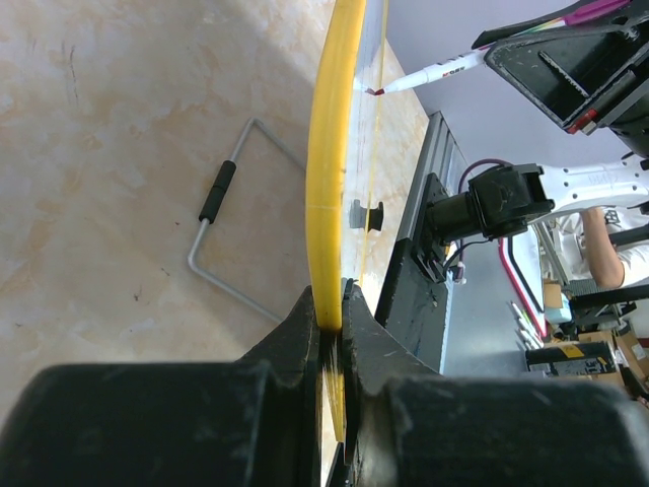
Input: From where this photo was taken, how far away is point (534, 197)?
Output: 48.4 centimeters, roughly.
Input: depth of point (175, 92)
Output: I'd say 27.3 centimeters.
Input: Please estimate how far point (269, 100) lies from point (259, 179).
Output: roughly 8.5 centimeters
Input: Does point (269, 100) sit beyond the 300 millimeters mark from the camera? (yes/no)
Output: yes
